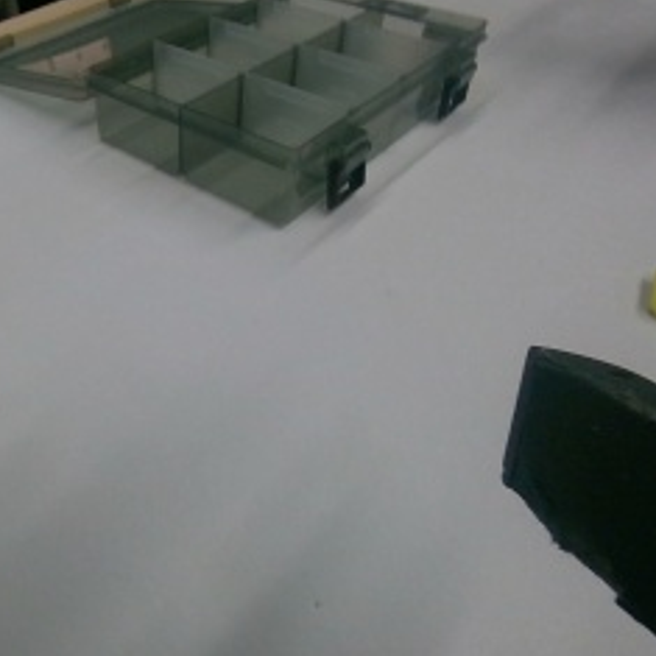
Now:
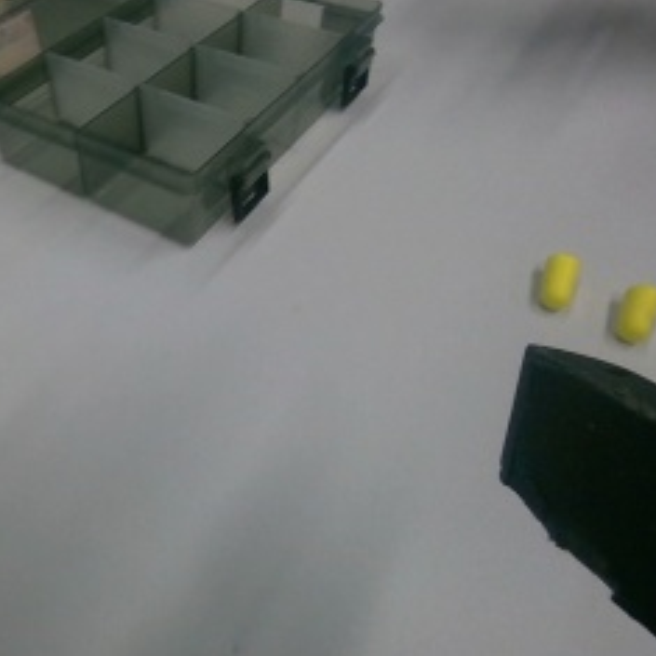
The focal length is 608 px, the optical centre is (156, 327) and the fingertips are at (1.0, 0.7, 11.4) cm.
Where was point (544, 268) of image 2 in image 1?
[654, 277]
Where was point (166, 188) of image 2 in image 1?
[266, 162]
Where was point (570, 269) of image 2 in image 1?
out of view
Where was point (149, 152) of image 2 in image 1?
[250, 131]
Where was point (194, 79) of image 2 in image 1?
[293, 77]
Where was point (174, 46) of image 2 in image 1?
[278, 45]
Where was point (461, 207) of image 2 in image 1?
[562, 217]
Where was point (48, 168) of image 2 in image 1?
[146, 148]
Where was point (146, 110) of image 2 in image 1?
[247, 97]
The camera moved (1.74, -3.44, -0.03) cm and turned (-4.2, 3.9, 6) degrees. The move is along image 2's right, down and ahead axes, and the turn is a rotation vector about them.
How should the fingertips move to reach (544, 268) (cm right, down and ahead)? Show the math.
Same point in image 1: (654, 277)
Lens distortion: small
With the camera's turn undone = (654, 277) rotated by (4.2, -3.9, -6) degrees = (584, 188)
Parallax in y = 188 - 268 = -80 px
Pixels from centre = 188 - 327 = -139 px
Depth = (focal length × move down - pixels from centre × move ahead) / parallax = (608 × (-3.44) - (-139) × (-0.03)) / (-80) = (-2091.52 - 4.17) / (-80) = -2095.69 / (-80) = 26.2 cm
Right of the camera = (x - centre x) × depth / focal length = (544 - 156) × 26.2 / 608 = 16.7 cm
Down from the camera = (y - centre y) × depth / focal length = (268 - 327) × 26.2 / 608 = -2.5 cm
Offset = (right, down, depth) - fingertips = (16.7, -2.5, 26.2) - (1.0, 0.7, 11.4) = (15.7, -3.2, 14.8) cm
Is that point where the fingertips would close? no
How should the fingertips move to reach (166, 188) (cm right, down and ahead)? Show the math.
Same point in image 1: (266, 162)
Lens distortion: small
With the camera's turn undone = (266, 162) rotated by (4.2, -3.9, -6) degrees = (205, 106)
Parallax in y = 106 - 188 = -82 px
Pixels from centre = 106 - 327 = -221 px
Depth = (focal length × move down - pixels from centre × move ahead) / parallax = (608 × (-3.44) - (-221) × (-0.03)) / (-82) = (-2091.52 - 6.63) / (-82) = -2098.15 / (-82) = 25.6 cm
Right of the camera = (x - centre x) × depth / focal length = (166 - 156) × 25.6 / 608 = 0.4 cm
Down from the camera = (y - centre y) × depth / focal length = (188 - 327) × 25.6 / 608 = -5.9 cm
Offset = (right, down, depth) - fingertips = (0.4, -5.9, 25.6) - (1.0, 0.7, 11.4) = (-0.6, -6.6, 14.2) cm
Is that point where the fingertips would close? no
